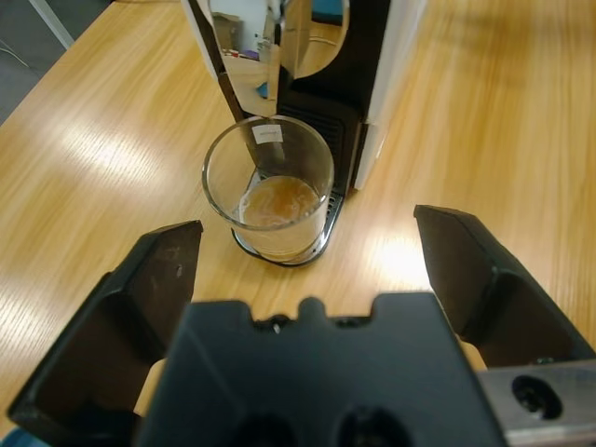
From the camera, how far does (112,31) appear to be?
1.142ft

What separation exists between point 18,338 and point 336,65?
1.053 ft

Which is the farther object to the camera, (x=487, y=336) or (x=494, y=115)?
(x=494, y=115)

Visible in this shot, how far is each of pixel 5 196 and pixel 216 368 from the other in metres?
0.373

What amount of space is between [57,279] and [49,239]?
0.139 ft

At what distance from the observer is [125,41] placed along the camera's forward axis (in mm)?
340

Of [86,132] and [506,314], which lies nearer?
[506,314]

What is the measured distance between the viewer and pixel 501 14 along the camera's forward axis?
1.112 feet

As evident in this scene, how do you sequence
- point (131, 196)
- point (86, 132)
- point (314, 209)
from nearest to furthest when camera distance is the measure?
point (314, 209) → point (131, 196) → point (86, 132)

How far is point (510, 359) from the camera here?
73mm

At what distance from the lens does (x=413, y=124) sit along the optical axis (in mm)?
287

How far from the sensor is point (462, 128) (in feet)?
0.927

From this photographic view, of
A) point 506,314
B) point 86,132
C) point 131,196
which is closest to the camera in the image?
point 506,314

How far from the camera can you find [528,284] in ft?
0.225

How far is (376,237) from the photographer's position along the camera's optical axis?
24.8 centimetres

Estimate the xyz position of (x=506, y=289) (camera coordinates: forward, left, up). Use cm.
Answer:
(7.3, -5.4, -1.3)

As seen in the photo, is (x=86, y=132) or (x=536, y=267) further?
(x=86, y=132)

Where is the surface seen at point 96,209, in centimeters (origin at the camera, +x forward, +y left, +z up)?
(26.5, 20.0, 3.1)

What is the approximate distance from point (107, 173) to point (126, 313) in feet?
0.878

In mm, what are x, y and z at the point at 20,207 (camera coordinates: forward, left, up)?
(267, 281, 34)

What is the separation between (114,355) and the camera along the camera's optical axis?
0.072 metres

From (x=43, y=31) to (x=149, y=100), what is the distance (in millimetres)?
2048

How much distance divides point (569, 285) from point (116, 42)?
0.552m
